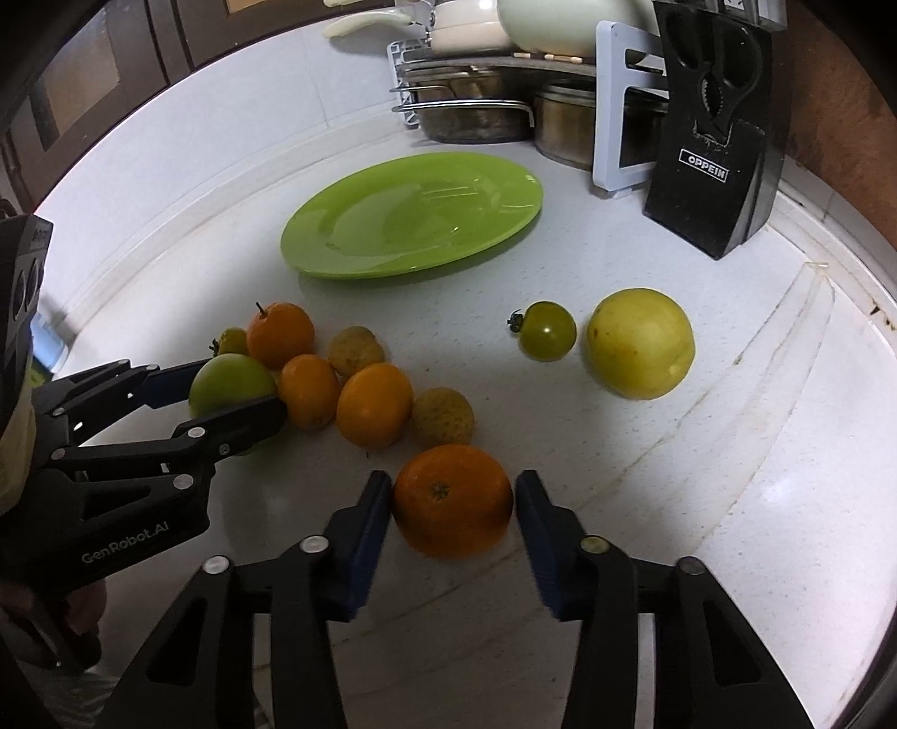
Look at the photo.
**Suppose a robot drags the black knife block at (711, 190) a little to the right. Relative to the image, is that toward the centre or away from the centre?**
Away from the centre.

**If the wrist camera rolled 180 degrees about its lens axis, on which side of the big orange at (453, 497) would the black knife block at (711, 190) appear, right or left?**
Left.

